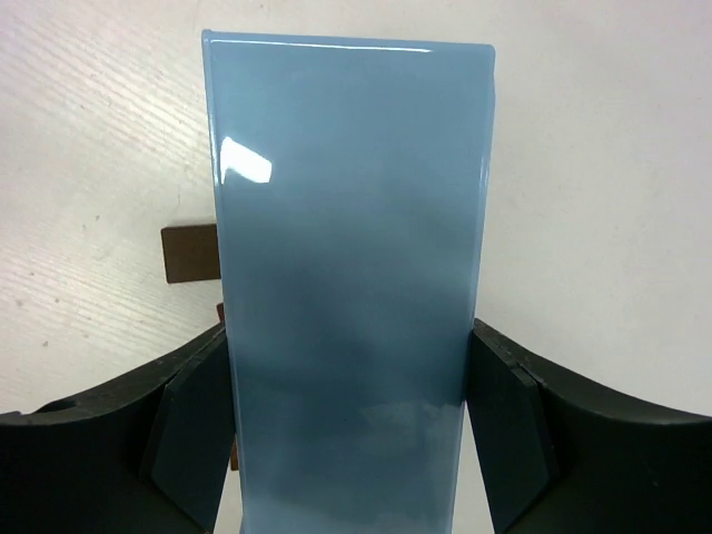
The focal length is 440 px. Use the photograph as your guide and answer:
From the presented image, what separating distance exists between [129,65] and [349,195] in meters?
0.180

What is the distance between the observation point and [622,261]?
0.338 m

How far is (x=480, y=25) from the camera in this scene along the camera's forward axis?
0.274m

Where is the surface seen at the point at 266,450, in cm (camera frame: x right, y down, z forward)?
(-2.5, 5.3, 12.5)

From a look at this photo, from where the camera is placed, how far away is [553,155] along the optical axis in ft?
0.999

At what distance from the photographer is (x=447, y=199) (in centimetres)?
11.0

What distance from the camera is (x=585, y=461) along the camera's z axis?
6.5 centimetres

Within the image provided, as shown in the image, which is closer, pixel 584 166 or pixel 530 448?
pixel 530 448

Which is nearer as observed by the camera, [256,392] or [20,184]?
[256,392]

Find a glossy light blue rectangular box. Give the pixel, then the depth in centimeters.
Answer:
[350,200], 10.7 centimeters

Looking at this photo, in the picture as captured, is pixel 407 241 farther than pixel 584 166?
No

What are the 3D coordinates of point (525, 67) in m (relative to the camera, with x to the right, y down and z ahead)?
(0.115, -0.131, 0.288)

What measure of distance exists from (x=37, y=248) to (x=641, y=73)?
406mm

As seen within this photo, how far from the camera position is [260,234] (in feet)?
0.353

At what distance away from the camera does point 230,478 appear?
0.878ft

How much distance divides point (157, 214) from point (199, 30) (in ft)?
0.324

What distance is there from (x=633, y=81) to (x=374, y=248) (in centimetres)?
31.5

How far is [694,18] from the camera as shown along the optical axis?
0.324 metres
